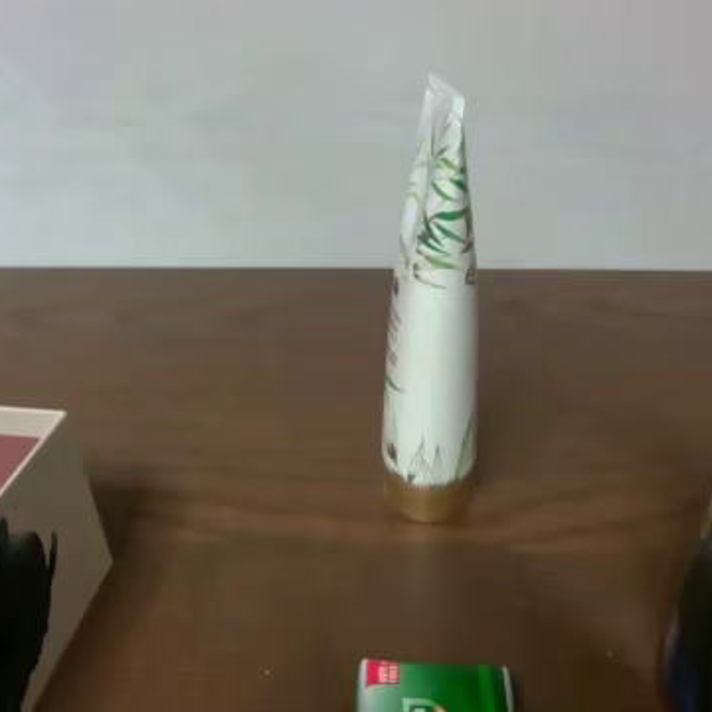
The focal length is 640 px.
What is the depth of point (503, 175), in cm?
55.6
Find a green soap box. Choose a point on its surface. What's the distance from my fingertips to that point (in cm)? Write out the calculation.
Where the fingertips would meet: at (360, 588), depth ≈ 9.5 cm
Green soap box: at (471, 683), depth ≈ 22.9 cm
Forward = object depth − fingertip depth = 22.9 − 9.5 = 13.4 cm
Right of the fingertips ≈ 3.9 cm
Down from the fingertips ≈ 8.3 cm
Distance = √(forward² + right² + down²) = √(13.4² + 3.9² + 8.3²) = 16.2 cm
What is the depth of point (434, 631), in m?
0.28
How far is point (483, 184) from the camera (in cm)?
56.1
